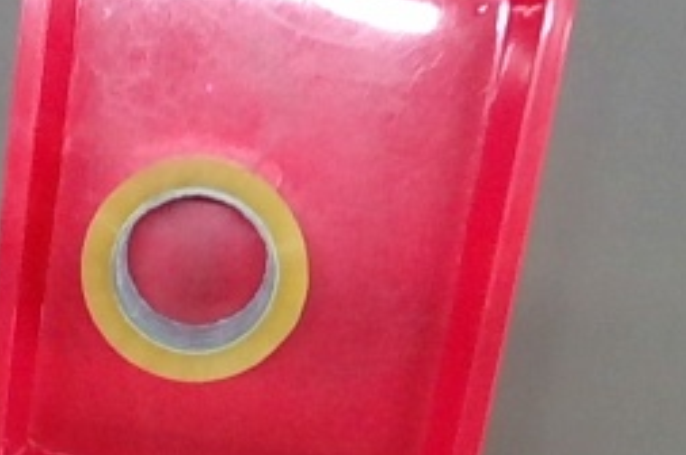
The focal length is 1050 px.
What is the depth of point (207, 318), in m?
0.570
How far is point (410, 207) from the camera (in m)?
0.553
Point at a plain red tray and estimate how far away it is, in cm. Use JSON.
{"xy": [61, 201], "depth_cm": 56.0}
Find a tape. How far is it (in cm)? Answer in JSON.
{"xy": [193, 266], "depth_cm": 56.6}
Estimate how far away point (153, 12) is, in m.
0.536
